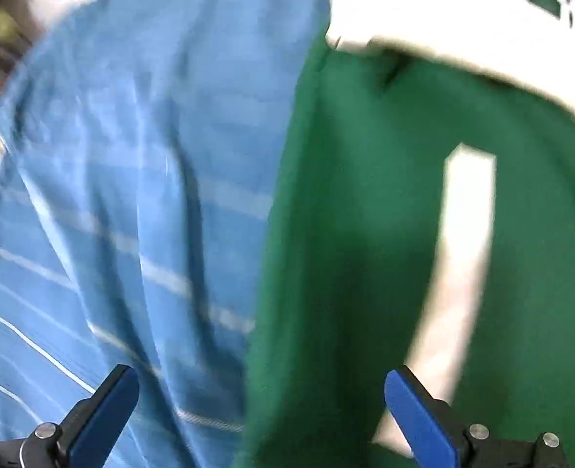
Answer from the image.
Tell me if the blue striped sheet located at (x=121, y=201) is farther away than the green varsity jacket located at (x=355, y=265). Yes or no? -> Yes
